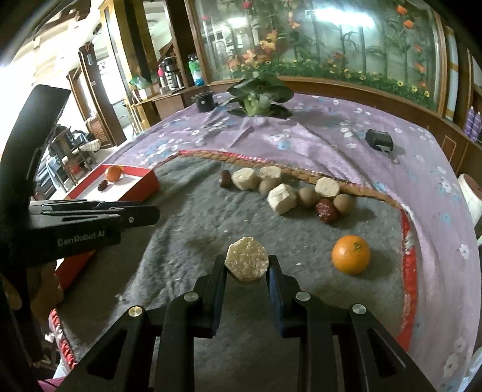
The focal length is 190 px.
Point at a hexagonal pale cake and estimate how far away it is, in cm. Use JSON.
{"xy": [247, 263], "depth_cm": 10.6}
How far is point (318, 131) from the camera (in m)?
0.320
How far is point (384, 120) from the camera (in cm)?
34.5
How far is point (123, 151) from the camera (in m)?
0.437
